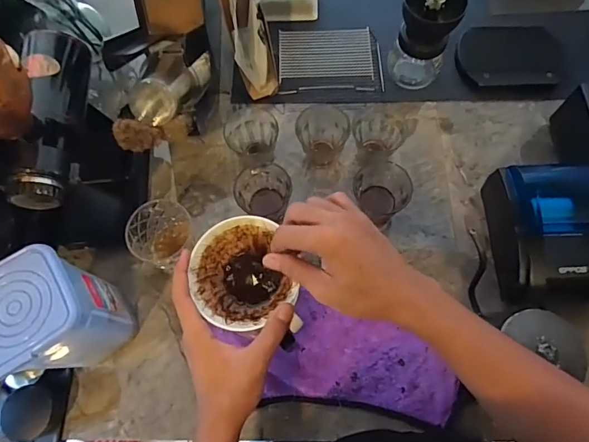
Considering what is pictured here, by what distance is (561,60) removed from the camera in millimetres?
725

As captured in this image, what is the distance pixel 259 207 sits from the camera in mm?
624

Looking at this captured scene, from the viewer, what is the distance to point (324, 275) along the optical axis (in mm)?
364

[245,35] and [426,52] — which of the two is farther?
[245,35]

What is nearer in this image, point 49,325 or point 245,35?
point 49,325

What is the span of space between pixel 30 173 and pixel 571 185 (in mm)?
662

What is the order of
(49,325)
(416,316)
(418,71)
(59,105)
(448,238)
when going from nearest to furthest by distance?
(416,316)
(49,325)
(59,105)
(448,238)
(418,71)

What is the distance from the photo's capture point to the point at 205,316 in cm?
41.4

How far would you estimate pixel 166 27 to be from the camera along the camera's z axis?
2.133 feet

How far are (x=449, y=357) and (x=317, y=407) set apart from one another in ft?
0.85

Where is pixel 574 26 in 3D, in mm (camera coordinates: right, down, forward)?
(484, -336, 697)

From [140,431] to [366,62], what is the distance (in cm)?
62.6

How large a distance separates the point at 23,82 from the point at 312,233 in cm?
32.9

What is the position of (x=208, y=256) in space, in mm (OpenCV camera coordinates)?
(-91, 36, 451)

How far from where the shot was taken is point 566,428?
0.32 m

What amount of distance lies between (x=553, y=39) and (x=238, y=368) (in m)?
0.75

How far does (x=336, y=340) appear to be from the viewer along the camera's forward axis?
22.47 inches

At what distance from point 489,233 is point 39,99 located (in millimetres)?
621

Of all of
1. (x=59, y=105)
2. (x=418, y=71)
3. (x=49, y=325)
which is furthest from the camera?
(x=418, y=71)

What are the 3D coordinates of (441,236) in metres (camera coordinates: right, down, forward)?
(0.217, 0.021, 0.620)

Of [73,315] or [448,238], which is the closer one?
[73,315]

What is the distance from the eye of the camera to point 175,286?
1.374 feet

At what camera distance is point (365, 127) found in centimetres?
67.6
